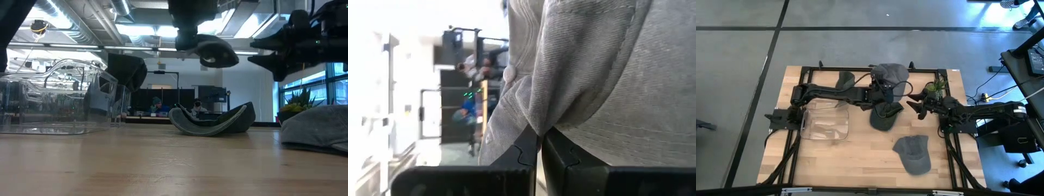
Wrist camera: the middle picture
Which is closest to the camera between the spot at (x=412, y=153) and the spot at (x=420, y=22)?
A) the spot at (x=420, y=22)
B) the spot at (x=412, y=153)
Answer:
A)
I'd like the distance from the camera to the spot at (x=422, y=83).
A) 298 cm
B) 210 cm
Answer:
A)
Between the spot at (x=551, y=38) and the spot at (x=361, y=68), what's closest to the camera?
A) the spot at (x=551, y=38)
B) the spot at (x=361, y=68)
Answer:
A)
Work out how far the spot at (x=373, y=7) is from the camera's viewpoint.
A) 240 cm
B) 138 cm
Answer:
A)
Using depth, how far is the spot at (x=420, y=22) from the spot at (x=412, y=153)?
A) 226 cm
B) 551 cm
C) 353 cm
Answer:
A)
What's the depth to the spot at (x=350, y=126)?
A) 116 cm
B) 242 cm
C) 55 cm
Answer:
B)
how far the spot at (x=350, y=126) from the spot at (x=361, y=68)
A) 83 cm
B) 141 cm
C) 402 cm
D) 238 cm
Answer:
A)
